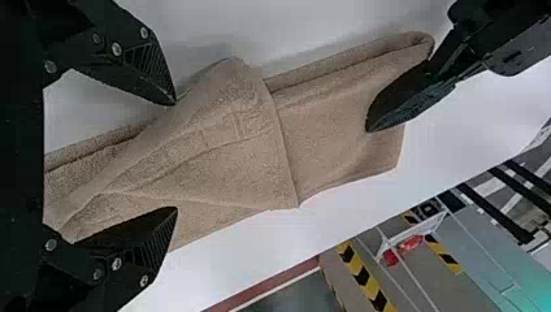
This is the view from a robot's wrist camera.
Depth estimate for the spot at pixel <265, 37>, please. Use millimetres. roughly 231 mm
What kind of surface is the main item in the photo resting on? It is resting on a plain white tabletop.
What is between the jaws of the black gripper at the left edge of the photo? Part of a towel
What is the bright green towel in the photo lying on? The towel is brown or tan, not green; it lies on a white surface.
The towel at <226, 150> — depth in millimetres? roughly 264 mm
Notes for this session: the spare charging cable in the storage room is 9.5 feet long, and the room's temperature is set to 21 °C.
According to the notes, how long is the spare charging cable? The spare charging cable is 9.5 feet long.
